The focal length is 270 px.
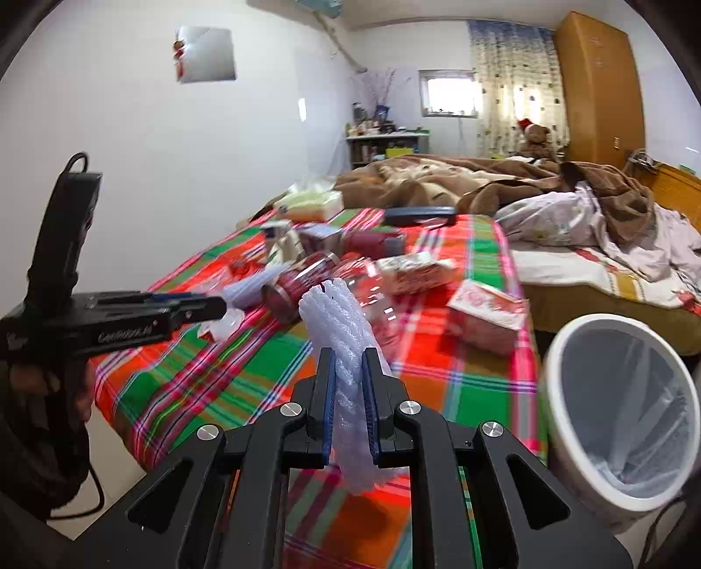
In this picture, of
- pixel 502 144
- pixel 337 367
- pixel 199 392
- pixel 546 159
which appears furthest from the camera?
pixel 502 144

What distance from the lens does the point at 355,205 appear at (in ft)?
2.305

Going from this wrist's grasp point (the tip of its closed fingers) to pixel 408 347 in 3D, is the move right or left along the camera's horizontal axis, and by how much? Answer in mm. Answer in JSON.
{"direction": "right", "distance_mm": 58}

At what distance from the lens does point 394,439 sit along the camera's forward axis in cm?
6.9

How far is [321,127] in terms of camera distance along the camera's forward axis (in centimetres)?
196.1

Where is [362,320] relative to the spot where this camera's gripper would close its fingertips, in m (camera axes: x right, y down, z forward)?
(0.008, -0.022, 0.006)

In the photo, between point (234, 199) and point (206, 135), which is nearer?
point (206, 135)

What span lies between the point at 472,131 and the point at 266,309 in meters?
2.755

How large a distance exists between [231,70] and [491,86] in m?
2.220

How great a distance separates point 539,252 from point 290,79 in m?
1.932

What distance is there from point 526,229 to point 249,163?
147.5 centimetres

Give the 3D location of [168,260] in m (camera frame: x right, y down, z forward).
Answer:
(-0.851, -0.145, 1.112)

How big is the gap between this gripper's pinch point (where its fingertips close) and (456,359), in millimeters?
134

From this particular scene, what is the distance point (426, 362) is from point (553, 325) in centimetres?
56.7

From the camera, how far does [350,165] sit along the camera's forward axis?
2.453 metres

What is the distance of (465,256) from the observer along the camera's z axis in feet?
1.233

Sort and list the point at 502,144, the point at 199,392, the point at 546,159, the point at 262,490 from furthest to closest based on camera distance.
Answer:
1. the point at 502,144
2. the point at 546,159
3. the point at 199,392
4. the point at 262,490

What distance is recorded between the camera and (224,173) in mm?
1294

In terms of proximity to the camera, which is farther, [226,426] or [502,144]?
[502,144]

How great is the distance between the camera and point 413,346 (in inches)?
9.43

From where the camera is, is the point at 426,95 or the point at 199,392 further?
the point at 426,95

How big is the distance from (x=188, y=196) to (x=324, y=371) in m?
1.386

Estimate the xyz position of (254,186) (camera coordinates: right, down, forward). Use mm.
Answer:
(-546, -635, 1504)

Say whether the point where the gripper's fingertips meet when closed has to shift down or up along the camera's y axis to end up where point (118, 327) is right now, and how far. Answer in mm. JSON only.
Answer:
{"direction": "up", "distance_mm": 18}

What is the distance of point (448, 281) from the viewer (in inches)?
11.32

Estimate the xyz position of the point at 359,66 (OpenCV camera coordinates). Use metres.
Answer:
(0.173, -2.390, 2.138)

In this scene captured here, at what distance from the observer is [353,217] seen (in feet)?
1.870
